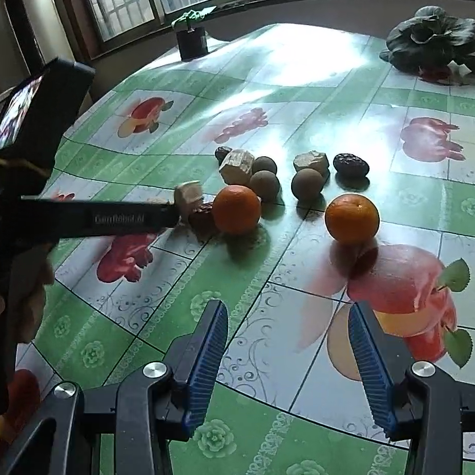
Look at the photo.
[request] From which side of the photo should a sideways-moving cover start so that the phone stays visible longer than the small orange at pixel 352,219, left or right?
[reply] right
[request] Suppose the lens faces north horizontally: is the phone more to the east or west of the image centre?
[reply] west
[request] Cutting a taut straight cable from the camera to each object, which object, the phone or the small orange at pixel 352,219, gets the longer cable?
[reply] the small orange
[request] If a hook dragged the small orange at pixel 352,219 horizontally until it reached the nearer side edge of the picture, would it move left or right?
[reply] right
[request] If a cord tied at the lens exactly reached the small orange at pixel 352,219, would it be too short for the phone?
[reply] no
